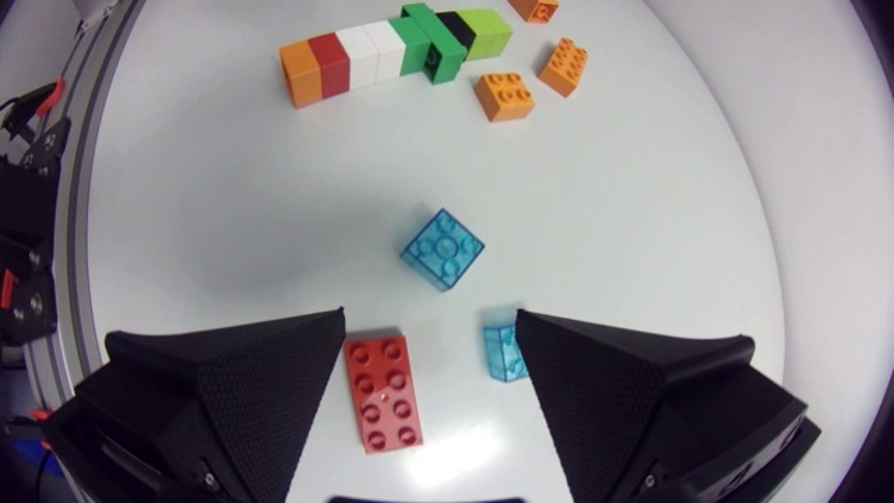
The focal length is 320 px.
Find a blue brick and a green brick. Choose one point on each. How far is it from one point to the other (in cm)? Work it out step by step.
Blue brick: at (444, 246), depth ≈ 16.2 cm
Green brick: at (414, 37), depth ≈ 18.2 cm
Offset across the image ≈ 13.9 cm
Depth offset = 18.2 - 16.2 = 2.0 cm
Total distance = sqrt(offset across the image^2 + depth offset^2) = sqrt(13.9^2 + 2.0^2) = 14.0 cm
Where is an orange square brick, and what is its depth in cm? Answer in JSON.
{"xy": [500, 91], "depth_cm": 20.0}
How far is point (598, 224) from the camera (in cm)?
21.6
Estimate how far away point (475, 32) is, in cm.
19.7
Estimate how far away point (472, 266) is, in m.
0.184
